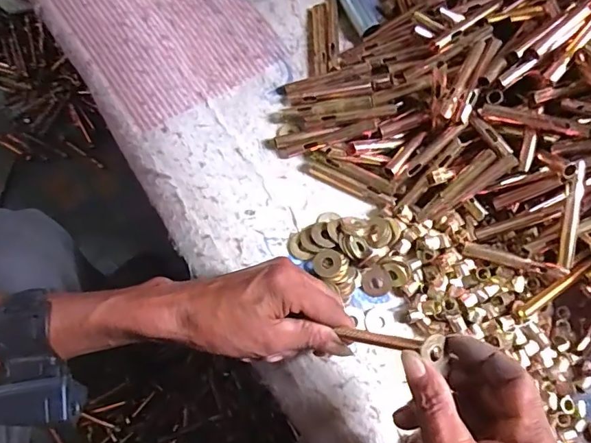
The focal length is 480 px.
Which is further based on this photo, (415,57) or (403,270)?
(415,57)

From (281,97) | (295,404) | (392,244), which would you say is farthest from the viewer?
(281,97)

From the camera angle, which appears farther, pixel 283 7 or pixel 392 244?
pixel 283 7

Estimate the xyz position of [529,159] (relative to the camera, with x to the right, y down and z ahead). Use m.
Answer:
(0.196, -0.052, 0.404)

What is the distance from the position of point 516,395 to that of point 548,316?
0.528 ft

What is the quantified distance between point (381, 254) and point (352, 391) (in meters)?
0.114

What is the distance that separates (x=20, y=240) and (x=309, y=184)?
0.253m

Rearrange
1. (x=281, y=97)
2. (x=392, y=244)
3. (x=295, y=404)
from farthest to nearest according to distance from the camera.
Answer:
(x=281, y=97) → (x=392, y=244) → (x=295, y=404)

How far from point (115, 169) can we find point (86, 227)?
140mm

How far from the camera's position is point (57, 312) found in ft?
1.079

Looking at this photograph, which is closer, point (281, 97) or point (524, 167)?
point (524, 167)

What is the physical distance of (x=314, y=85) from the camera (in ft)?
1.528

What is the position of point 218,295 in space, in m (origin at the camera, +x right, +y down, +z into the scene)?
(-0.053, 0.051, 0.332)

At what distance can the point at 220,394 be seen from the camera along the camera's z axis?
723 millimetres

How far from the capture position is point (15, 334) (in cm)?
32.1

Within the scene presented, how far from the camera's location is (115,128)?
46.0 cm

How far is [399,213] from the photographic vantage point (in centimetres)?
42.6

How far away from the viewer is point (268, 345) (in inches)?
12.95

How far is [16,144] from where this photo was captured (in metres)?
0.955

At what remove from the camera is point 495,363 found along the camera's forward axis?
0.948 ft

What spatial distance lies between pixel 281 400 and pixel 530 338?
0.210 metres

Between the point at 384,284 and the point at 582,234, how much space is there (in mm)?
167

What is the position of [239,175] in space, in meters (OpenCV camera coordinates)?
(-0.051, -0.042, 0.441)
